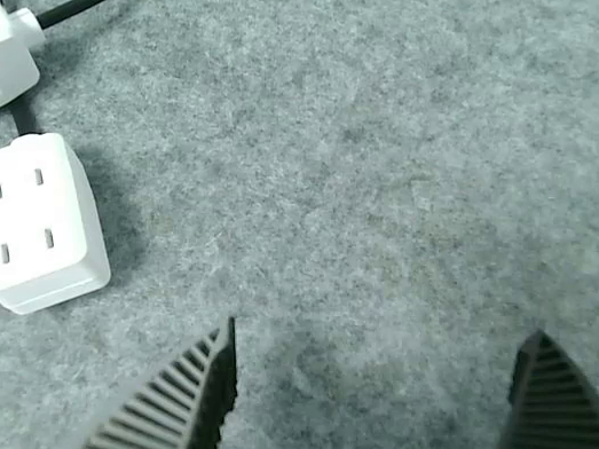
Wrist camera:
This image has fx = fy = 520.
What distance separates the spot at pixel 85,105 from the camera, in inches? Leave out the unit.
6.8
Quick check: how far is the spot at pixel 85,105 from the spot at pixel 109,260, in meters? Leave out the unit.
0.054
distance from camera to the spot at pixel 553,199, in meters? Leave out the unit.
0.164
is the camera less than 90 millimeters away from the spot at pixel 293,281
no
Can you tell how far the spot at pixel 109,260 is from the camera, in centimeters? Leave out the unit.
15.8
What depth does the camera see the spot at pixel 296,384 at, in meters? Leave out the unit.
0.151
